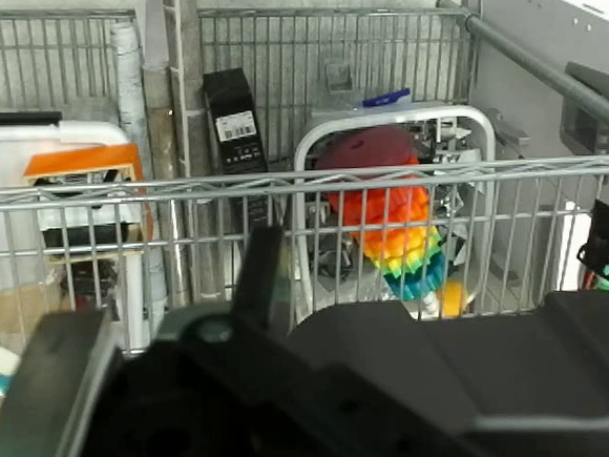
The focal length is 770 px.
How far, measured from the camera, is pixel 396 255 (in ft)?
3.564

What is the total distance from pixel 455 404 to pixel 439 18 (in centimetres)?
81.8

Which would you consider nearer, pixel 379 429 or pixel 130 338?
pixel 379 429

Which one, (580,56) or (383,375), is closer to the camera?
(383,375)

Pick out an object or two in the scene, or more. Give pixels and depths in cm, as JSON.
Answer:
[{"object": "white tray", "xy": [484, 131], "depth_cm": 109.2}]

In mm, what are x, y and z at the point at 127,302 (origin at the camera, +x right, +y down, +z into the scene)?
(-245, 101, 1106)

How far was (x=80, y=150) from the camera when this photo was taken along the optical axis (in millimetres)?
986

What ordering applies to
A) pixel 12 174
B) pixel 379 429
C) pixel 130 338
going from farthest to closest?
pixel 130 338, pixel 12 174, pixel 379 429

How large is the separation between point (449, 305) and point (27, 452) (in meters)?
1.138

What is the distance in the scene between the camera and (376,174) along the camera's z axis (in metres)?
0.653

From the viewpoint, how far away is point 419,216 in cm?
108.0

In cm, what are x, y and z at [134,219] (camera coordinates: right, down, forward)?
(-21.0, -1.3, 98.3)

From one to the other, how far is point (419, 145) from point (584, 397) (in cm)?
58.7

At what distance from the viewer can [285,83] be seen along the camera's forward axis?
3.968ft

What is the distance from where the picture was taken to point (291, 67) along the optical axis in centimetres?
119.7

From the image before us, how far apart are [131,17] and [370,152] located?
39.5 centimetres

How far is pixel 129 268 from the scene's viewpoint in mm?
1081

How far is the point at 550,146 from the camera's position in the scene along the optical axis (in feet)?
3.212
